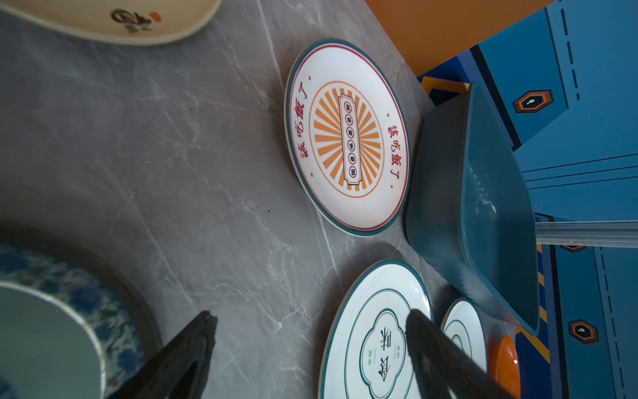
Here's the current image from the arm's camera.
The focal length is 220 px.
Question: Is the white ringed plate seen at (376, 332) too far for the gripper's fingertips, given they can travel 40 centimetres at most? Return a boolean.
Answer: False

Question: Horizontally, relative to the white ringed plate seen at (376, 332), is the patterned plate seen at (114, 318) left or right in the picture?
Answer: Left

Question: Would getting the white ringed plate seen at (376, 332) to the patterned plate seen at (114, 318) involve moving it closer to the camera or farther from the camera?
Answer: Closer

